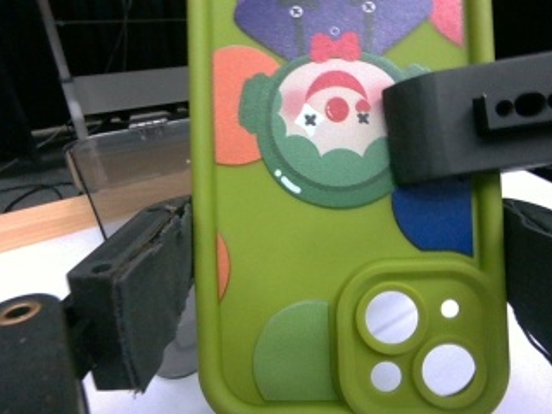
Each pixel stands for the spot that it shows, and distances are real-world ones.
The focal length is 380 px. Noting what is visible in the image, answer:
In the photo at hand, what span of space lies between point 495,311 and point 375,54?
6.5 centimetres

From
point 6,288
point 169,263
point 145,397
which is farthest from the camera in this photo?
point 6,288

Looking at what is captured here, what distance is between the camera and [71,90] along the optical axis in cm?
146.1

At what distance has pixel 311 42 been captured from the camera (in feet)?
0.29

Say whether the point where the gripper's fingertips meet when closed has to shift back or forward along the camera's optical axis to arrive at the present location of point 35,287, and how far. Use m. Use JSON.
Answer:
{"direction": "forward", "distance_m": 0.195}

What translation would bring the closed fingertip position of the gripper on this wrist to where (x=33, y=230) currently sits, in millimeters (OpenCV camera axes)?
(-258, 15, 279)

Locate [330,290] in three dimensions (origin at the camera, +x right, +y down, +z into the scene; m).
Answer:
(0.012, 0.019, 0.082)

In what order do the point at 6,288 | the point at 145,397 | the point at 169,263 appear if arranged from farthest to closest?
the point at 6,288 > the point at 145,397 > the point at 169,263

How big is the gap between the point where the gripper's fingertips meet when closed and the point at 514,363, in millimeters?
228

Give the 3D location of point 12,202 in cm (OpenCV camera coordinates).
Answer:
(-99.8, -1.7, 151.4)

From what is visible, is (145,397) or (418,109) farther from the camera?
(145,397)

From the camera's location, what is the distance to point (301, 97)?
0.09m

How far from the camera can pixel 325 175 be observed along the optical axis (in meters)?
0.09

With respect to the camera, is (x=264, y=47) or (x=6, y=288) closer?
(x=264, y=47)

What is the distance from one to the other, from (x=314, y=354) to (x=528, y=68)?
77mm

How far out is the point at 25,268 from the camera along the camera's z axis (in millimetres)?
324

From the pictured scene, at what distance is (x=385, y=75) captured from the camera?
0.286ft

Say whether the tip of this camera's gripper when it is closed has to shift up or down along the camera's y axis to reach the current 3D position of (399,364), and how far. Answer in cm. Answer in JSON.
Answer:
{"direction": "down", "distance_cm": 2.7}

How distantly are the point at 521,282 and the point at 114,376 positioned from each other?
8.0 cm

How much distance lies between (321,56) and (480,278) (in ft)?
0.20

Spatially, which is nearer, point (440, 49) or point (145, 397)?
point (440, 49)

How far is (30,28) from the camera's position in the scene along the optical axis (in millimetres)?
1347

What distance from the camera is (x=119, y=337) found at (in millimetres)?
64

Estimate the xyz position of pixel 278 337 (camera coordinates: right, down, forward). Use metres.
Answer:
(0.001, 0.029, 0.083)

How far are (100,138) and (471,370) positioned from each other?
0.32 meters

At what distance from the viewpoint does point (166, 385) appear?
24.0 cm

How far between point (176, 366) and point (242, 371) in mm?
175
